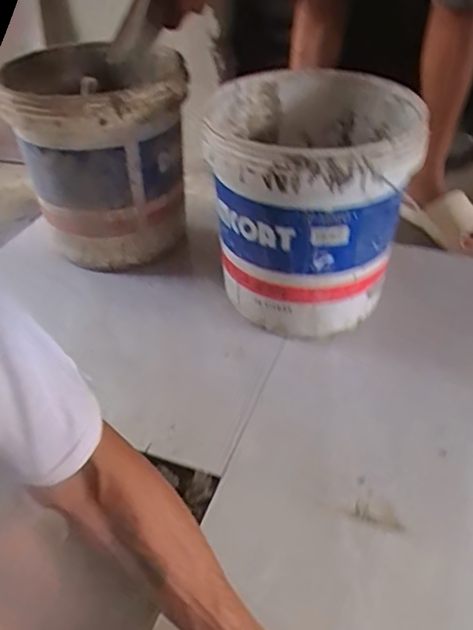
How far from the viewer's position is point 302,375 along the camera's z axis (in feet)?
2.79

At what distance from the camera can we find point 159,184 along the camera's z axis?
3.209 ft

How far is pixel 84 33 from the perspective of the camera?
4.184ft

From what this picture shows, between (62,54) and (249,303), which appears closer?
(249,303)

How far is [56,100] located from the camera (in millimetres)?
835

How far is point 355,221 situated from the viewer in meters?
0.77

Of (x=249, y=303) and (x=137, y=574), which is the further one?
(x=249, y=303)

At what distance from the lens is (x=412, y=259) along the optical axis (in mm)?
1064

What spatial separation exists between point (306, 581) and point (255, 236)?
44.0 centimetres

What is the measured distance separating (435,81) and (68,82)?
709 mm

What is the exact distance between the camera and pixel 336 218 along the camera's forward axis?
74.4 cm

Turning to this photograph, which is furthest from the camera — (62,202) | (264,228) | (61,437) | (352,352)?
(62,202)

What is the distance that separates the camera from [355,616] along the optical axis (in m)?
0.60

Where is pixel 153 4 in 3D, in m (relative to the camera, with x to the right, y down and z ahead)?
(-0.126, -0.472, 0.861)

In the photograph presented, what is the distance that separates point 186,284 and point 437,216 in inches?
22.83

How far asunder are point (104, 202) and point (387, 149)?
0.48 m

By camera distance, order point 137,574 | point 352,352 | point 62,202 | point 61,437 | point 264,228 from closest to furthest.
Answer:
point 61,437 < point 137,574 < point 264,228 < point 352,352 < point 62,202

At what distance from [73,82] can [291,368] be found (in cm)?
68.1

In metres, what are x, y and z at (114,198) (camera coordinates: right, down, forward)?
(-0.203, -0.194, 0.943)

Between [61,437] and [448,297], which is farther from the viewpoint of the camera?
[448,297]

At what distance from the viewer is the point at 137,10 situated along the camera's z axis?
0.85m

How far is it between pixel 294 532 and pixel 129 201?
0.59 metres

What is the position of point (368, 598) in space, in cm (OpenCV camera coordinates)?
(14.2, 30.4, 60.9)
